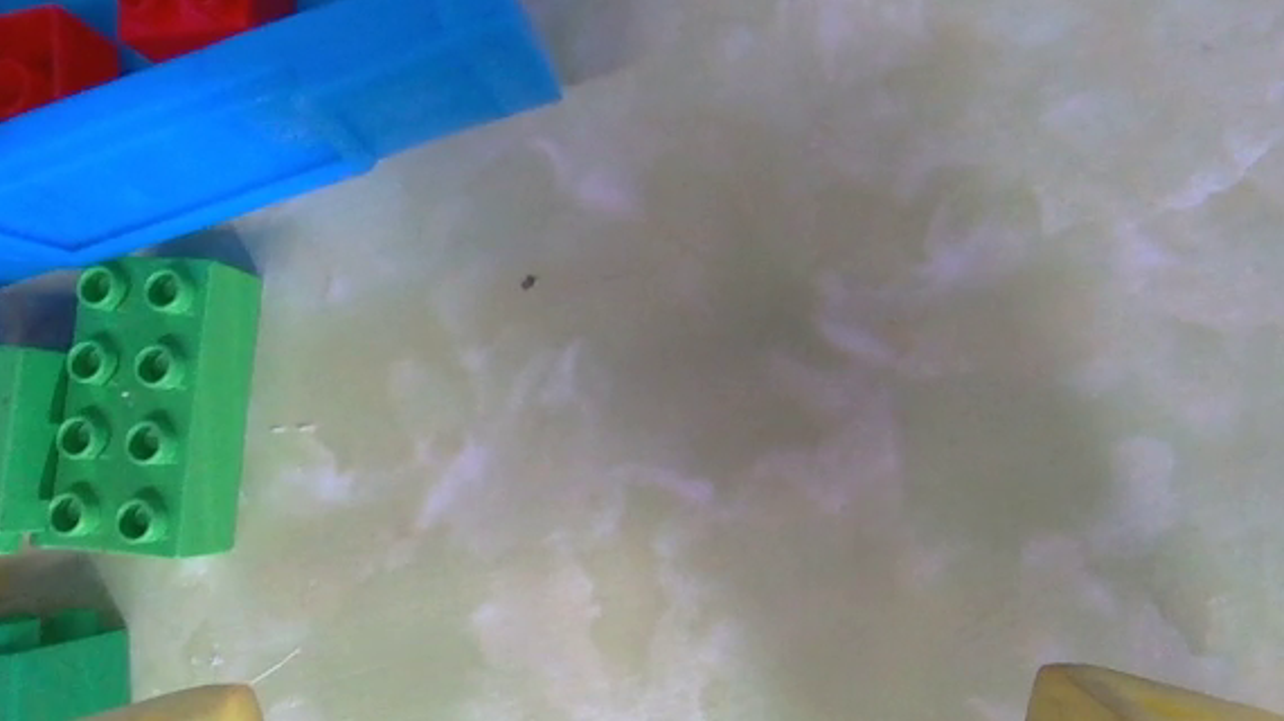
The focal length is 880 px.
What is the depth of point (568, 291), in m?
0.193
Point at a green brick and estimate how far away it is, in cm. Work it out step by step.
Pixel: (138, 408)
Edge pixels: (134, 551), (166, 260)
Apparent span = sqrt((166 - 134)**2 + (551 - 260)**2) = 293 px
Physical span ~ 6.1 cm
Depth = focal length * physical span / apparent span = 880 * 6.1 / 293 = 18.3 cm
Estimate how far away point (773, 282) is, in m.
0.186
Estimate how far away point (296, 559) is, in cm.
19.6
